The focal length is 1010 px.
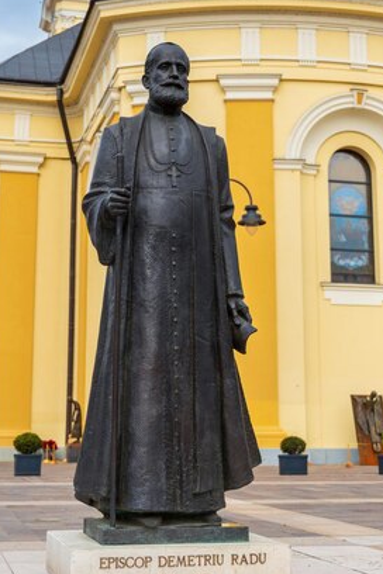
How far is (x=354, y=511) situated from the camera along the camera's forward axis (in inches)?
459

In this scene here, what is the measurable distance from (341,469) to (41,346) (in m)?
9.35

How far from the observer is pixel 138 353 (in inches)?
232

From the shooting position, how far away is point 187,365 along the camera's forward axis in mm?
5898

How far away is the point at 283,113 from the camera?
2203 centimetres

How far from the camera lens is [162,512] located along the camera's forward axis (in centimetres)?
571

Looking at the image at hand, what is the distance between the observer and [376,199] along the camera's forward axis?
22865mm

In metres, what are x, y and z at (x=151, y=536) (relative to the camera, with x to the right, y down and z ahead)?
(-0.22, 1.37, 5.62)

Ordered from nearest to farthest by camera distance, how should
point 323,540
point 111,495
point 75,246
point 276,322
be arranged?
point 111,495
point 323,540
point 276,322
point 75,246

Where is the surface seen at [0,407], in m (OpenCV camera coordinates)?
(-4.88, 3.07, 25.99)

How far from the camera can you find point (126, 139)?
6236 mm

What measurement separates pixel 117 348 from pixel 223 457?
2.94ft

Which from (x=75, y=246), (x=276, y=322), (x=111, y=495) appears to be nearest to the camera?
(x=111, y=495)

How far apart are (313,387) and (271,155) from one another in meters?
5.06

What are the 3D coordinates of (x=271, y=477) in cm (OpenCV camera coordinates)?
(143, 342, 1833)

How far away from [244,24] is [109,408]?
1753 cm

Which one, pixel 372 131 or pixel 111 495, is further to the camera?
pixel 372 131

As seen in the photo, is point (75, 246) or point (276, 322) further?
point (75, 246)

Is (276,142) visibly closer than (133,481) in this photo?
No

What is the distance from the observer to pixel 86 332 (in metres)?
24.8

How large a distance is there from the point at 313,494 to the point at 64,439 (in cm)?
1323

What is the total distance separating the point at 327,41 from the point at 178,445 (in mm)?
18003

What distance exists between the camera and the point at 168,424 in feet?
19.0
